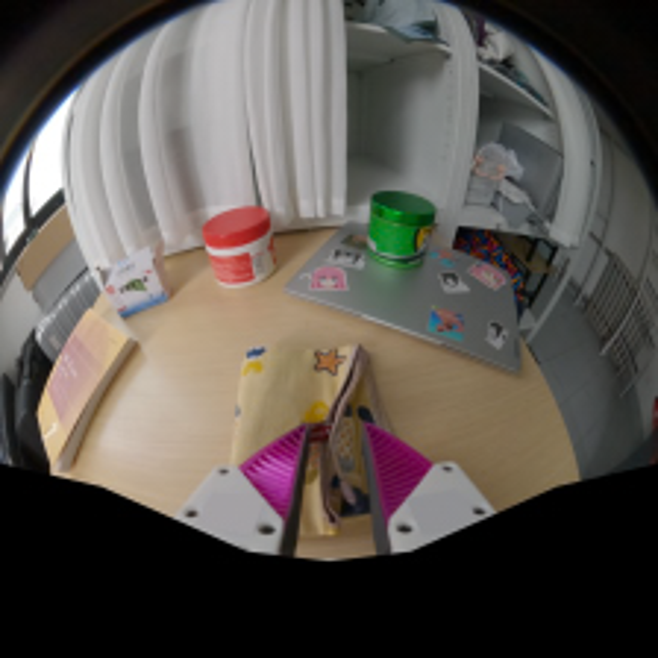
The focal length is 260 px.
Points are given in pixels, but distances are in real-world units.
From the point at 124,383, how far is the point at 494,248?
996 mm

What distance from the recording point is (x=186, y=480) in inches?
6.89

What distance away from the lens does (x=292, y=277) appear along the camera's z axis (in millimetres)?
332

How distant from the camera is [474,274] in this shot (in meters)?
0.34

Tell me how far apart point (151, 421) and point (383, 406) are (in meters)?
0.24

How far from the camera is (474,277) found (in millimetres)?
338

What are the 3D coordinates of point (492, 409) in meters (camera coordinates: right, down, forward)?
(0.170, 0.085, 0.220)

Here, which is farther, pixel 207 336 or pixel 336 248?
pixel 336 248

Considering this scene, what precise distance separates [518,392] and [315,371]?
233 mm

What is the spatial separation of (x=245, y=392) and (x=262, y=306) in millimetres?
133

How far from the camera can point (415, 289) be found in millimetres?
318

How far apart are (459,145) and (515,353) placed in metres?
0.39

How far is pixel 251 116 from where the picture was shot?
0.24 meters

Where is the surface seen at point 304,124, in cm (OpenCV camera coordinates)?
(-3.5, -27.7, 26.6)

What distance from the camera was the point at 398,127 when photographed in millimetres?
546

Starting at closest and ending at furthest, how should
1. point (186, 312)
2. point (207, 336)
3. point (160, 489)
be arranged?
point (160, 489) < point (207, 336) < point (186, 312)

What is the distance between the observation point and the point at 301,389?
222mm

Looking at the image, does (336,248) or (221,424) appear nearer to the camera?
(221,424)

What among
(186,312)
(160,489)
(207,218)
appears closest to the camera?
(160,489)

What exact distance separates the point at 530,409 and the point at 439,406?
12.4 cm

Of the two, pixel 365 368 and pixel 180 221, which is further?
pixel 180 221

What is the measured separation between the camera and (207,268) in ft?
1.26

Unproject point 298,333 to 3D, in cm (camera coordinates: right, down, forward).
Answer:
(-3.6, 0.6, 29.2)
